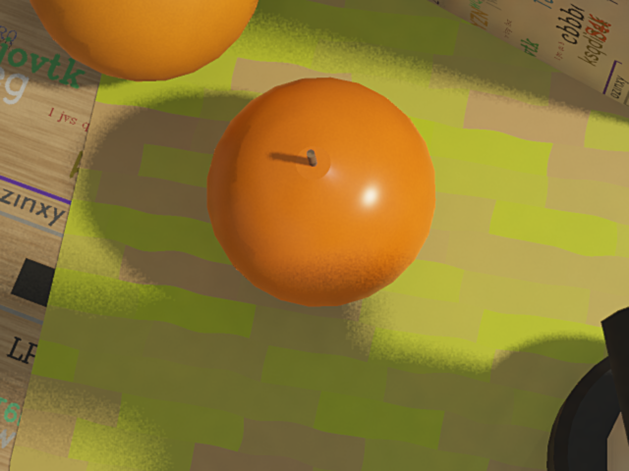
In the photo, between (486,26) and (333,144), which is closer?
(333,144)

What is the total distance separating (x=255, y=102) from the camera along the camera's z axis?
1.505ft

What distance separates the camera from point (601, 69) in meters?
0.49

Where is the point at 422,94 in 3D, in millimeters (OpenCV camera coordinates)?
(38, -50, 511)

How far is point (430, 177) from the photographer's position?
0.46m

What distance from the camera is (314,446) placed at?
486 mm

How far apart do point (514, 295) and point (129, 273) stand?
0.438ft

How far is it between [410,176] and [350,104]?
29mm

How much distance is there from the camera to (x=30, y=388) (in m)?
0.50

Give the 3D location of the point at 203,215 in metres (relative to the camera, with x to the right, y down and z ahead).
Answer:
(-0.039, -0.007, 0.507)

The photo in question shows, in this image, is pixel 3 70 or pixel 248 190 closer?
pixel 248 190

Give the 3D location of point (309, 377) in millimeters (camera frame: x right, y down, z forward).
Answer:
(-2, 48, 491)

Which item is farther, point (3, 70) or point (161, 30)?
point (3, 70)

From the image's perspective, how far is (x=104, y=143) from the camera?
0.52m

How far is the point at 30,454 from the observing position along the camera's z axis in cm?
49.2

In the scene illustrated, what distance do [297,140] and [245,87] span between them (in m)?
0.08

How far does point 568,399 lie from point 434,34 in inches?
5.66

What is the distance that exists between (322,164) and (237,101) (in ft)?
0.29

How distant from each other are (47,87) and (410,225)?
155 millimetres

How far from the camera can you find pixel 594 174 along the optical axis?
0.50 m

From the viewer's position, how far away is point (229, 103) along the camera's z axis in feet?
1.69
